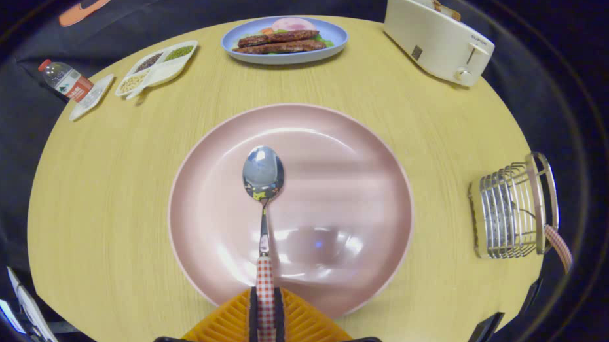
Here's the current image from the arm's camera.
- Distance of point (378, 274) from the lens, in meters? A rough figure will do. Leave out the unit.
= 0.14
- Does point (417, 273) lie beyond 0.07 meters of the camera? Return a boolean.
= True
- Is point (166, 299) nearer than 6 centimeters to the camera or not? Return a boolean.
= False
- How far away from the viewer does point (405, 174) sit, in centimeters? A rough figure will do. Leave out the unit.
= 17
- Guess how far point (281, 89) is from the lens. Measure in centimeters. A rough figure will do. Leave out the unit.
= 25
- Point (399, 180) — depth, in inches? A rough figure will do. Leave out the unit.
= 7
